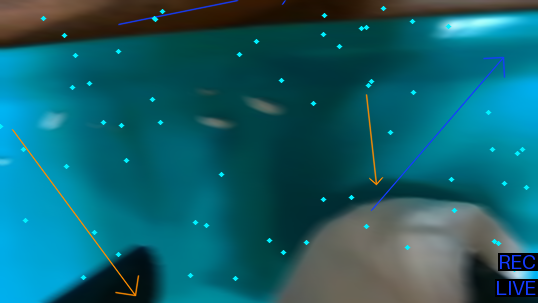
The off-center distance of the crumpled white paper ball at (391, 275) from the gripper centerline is two centimetres right.
